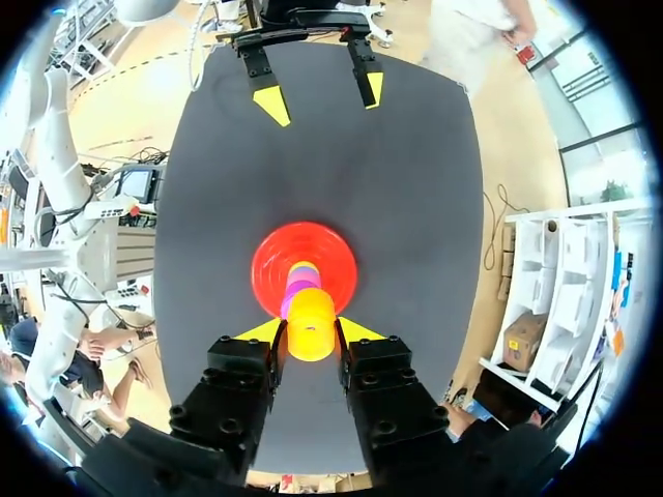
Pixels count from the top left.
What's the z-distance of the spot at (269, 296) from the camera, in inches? 13.2 in
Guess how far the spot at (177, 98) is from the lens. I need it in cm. 100.4 cm
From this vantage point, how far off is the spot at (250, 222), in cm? 35.5 cm
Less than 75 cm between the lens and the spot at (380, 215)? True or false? true
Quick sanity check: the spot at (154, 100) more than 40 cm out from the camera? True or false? true
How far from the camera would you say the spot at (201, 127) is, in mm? 346 mm
